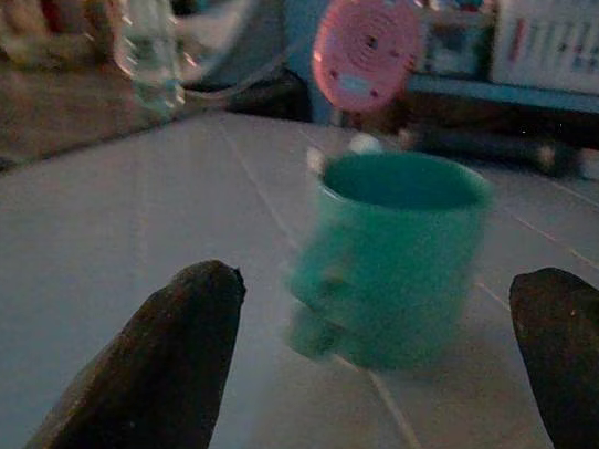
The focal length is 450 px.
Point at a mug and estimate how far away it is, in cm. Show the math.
Location: (380, 277)
Edges: (309, 241), (468, 280)
Size in the image = sqrt((468 - 309)**2 + (280 - 241)**2) = 164 px
Actual size ~ 6.9 cm
Distance = focal length * actual size / size in the image = 450 * 6.9 / 164 = 18.9 cm
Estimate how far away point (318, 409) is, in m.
0.19
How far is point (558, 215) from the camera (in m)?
0.40
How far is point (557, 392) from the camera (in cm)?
8.0
